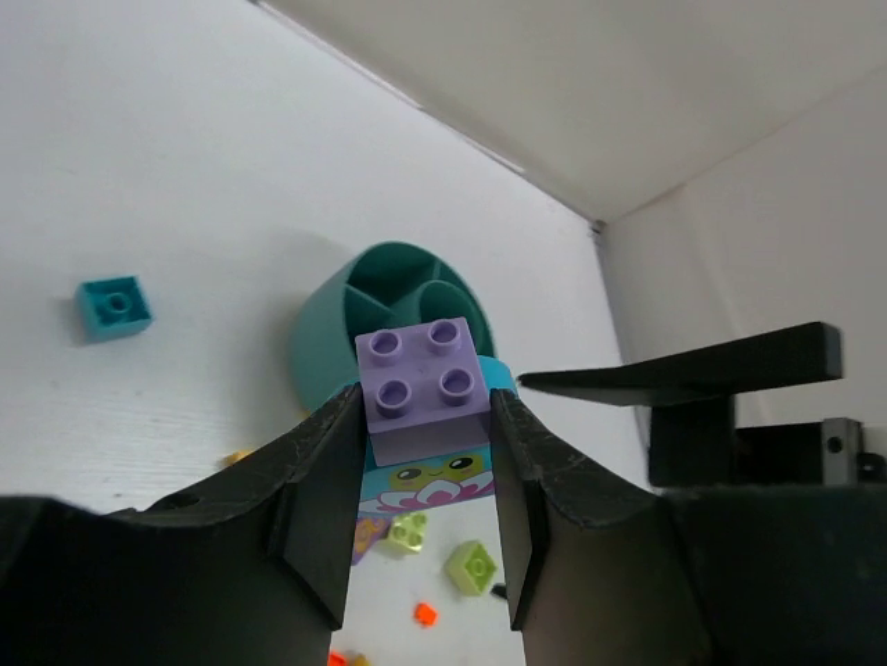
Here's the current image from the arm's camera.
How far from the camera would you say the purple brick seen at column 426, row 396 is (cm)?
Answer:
14.1
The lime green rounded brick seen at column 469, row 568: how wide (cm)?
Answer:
3.7
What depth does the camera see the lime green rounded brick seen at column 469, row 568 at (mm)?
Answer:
445
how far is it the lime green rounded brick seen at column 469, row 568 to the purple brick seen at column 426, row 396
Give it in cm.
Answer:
35.1
